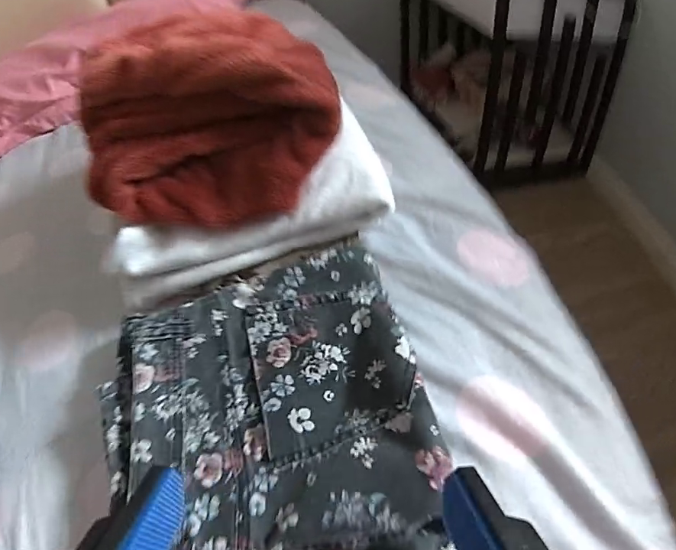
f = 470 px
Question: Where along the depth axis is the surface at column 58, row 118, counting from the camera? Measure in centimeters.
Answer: The depth is 69 cm.

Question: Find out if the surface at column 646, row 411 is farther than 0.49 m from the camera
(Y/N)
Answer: Y

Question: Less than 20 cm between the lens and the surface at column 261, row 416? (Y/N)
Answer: N

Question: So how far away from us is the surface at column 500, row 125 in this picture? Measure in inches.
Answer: 45 in, roughly.

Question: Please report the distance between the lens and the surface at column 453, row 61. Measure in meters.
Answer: 1.28 m, roughly.

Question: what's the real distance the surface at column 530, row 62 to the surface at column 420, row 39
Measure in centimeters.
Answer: Looks like 41 cm.

